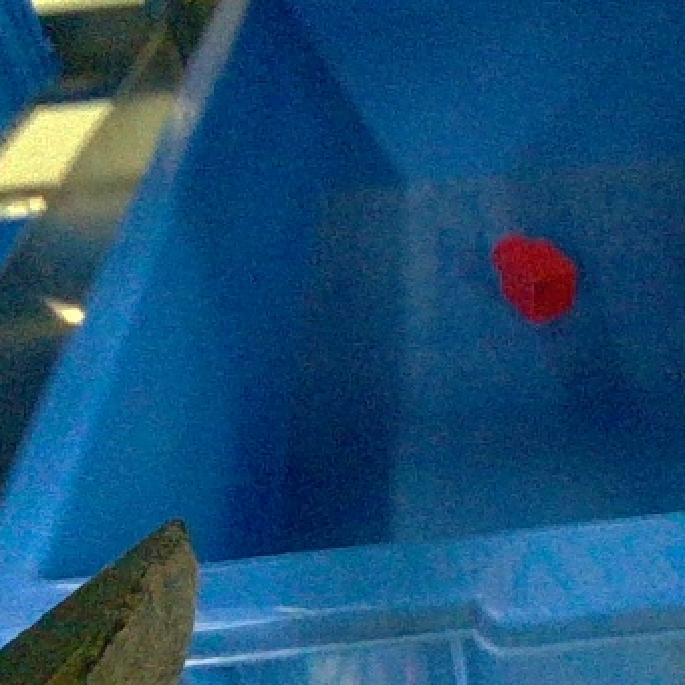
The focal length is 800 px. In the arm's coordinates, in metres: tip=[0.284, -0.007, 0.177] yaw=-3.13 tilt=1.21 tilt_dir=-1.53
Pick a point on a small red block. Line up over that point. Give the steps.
Small red block: pixel (536, 272)
Going straight down, the gripper lands: below the image
Error right in the image ≈ 0.012 m
Error up in the image ≈ 0.311 m
Image right, in the arm's axes = (cos(yaw), sin(yaw)) = (cos(-3.13), sin(-3.13)) = (-1.000, -0.012)
Image up, in the arm's axes = (-sin(yaw), cos(yaw)) = (0.012, -1.000)
Move = error right * image right + error up * image up = 0.012 * (-1.000, -0.012) + 0.311 * (0.012, -1.000) = (-0.008, -0.311) m
New position = tip + move = (0.284, -0.007) + (-0.008, -0.311) = (0.276, -0.318) m
Length of the move = sqrt((-0.008)^2 + (-0.311)^2) = 0.311 m
Lined up already (within 0.02 m)? 0.311 >= 0.02, so no
